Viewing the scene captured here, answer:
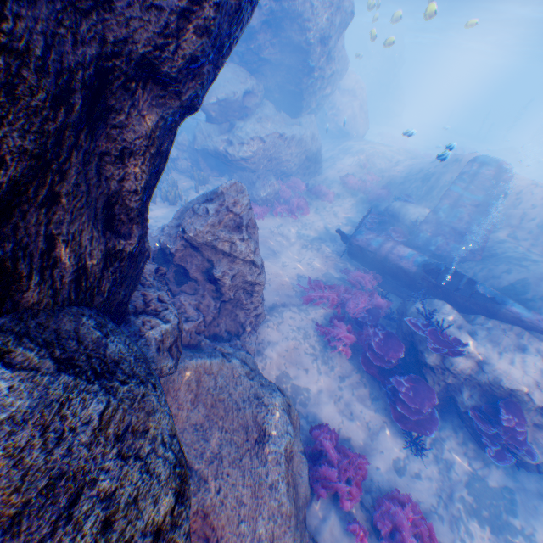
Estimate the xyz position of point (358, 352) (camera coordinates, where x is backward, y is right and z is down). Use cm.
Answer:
(-888, 284, 265)

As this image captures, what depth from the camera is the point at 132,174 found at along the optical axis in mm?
3002

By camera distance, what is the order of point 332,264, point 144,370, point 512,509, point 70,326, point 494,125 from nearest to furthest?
point 70,326 → point 144,370 → point 512,509 → point 332,264 → point 494,125

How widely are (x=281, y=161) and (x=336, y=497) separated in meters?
14.2

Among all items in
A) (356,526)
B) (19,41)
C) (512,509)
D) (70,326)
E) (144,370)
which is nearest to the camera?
(19,41)

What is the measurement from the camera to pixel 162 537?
1817 millimetres

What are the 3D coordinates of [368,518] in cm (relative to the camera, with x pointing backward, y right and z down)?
(-573, 205, 522)

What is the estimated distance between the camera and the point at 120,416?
195 centimetres

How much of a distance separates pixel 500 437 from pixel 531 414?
1013mm

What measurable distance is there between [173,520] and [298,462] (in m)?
4.29

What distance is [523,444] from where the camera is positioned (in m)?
6.45

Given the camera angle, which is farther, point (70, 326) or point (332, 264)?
point (332, 264)

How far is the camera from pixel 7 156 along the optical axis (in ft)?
5.76

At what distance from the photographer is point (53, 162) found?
6.89 ft

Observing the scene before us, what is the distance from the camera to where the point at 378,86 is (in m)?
44.2

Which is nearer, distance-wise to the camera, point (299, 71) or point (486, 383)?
point (486, 383)

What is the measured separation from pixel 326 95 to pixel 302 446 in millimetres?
19587

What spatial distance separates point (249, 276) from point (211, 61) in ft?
14.3

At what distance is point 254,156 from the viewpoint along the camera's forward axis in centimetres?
1352

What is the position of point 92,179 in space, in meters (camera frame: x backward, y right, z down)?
(-2.61, -1.72, -0.88)

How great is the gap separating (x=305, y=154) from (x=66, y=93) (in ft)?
49.5

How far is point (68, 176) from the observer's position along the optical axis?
7.51ft
